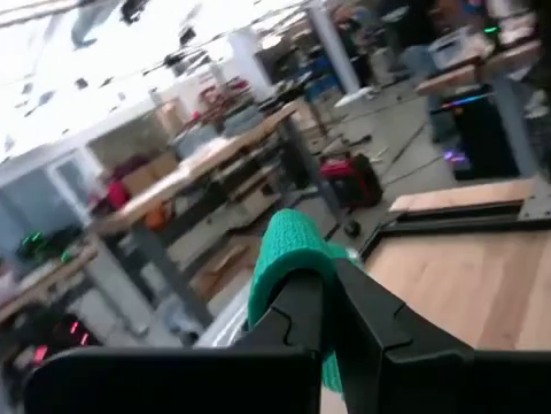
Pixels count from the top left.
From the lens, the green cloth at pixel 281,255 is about 9.2cm away.
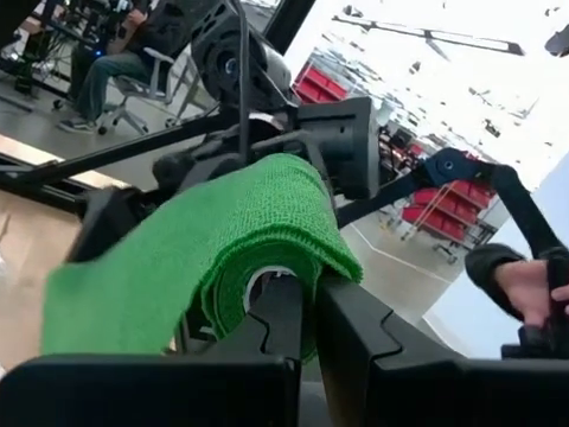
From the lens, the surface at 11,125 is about 223.8cm away.
